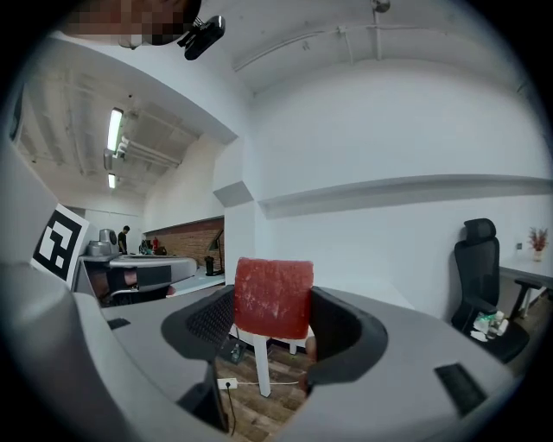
If you measured straight from the point at 267,155 to the point at 194,255 with a ruler, what would you get? Reply in plain English.
Roughly 1829 mm in a straight line.
If you measured straight from the point at 263,289 to the point at 297,167 with a ruler, what would you get? Reply in plain English.
Roughly 1019 mm in a straight line.
If you measured straight from the point at 369,175 to the point at 320,230 with a ruler, what would you get? Reply in plain English.
Roughly 527 mm in a straight line.
Which is nearest the camera out of the point at 194,255 and the point at 320,230? Reply in plain English.
The point at 320,230 is in front.
